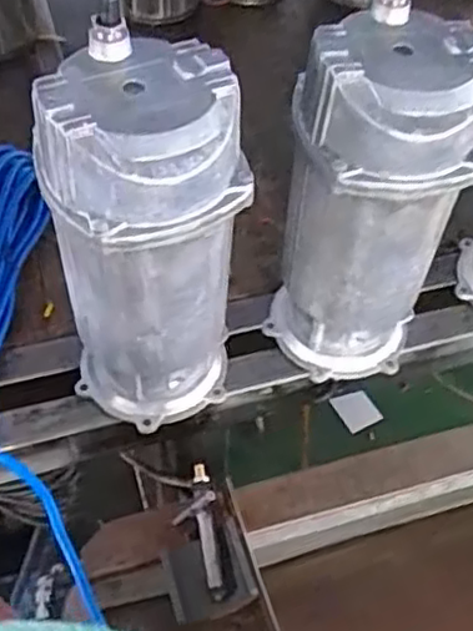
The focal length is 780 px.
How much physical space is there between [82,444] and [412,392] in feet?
3.705

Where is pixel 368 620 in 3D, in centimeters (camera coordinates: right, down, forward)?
(12.9, 29.6, 75.8)

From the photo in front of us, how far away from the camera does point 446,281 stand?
804 millimetres

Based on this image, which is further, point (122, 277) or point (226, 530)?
point (226, 530)

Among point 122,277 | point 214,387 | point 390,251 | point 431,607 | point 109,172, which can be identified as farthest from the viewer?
point 431,607

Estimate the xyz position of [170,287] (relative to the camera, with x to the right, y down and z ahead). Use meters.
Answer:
(-0.045, -0.019, 0.531)

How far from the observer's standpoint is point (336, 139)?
51.8 cm

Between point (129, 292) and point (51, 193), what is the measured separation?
8.2 centimetres

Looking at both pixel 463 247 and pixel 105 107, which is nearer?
pixel 105 107

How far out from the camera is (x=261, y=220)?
838mm

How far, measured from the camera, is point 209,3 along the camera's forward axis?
109.4 cm

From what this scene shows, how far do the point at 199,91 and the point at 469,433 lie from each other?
384 mm

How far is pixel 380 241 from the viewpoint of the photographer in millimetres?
567

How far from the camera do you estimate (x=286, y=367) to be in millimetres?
700

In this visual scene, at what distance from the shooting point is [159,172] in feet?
1.494

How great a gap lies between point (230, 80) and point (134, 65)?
6.0 cm

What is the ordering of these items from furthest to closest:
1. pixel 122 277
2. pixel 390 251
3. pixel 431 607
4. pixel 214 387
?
pixel 431 607
pixel 214 387
pixel 390 251
pixel 122 277

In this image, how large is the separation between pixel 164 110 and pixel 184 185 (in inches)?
1.76

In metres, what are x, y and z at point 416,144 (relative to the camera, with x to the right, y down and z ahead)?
(0.117, -0.111, 0.505)

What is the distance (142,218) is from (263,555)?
1.066 ft

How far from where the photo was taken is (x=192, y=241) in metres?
0.507

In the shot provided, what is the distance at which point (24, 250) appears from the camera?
0.753 metres
